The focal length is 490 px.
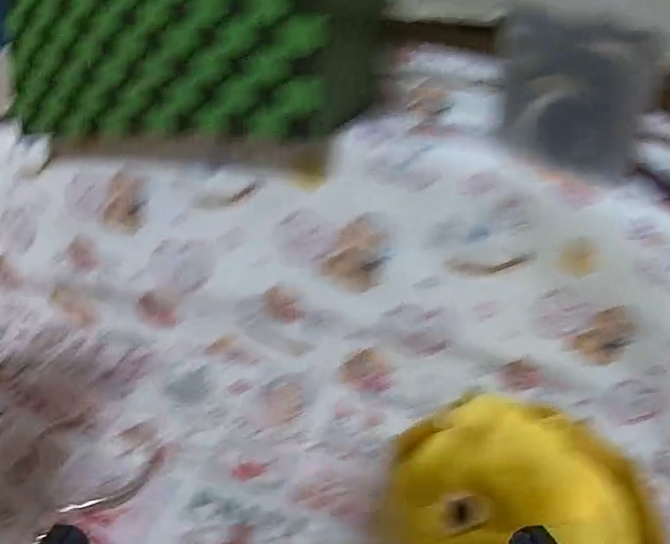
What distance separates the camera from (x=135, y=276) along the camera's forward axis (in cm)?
27.3

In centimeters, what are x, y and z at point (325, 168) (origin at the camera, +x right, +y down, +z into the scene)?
(-0.4, -4.8, 22.4)

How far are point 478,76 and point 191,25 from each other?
18.2 centimetres

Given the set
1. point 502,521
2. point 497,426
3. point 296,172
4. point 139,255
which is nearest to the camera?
point 502,521

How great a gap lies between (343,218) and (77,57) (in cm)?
15.4

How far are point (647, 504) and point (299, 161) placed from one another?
217 millimetres

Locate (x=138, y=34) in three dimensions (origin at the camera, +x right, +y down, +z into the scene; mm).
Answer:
(-83, -111, 190)

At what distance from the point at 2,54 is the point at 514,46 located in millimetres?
312

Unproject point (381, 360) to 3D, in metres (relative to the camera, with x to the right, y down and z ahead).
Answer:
(0.025, 0.047, 0.260)

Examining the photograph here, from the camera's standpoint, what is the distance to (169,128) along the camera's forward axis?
0.689 ft

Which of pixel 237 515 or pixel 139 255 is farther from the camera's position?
pixel 139 255

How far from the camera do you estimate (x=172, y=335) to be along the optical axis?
0.970 feet

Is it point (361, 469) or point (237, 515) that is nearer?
point (237, 515)

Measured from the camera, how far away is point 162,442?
0.22m

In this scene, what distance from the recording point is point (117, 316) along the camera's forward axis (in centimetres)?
29.9

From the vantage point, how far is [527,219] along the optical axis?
0.690 feet

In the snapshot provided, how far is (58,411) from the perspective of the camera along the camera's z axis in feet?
0.75

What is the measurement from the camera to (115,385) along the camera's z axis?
0.25 meters

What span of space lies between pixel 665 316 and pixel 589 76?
4.62 inches

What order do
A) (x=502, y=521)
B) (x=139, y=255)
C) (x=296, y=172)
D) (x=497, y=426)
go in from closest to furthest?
1. (x=502, y=521)
2. (x=497, y=426)
3. (x=296, y=172)
4. (x=139, y=255)

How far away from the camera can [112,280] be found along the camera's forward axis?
277 mm

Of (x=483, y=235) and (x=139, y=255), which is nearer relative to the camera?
(x=483, y=235)

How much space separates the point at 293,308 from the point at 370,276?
0.150 ft
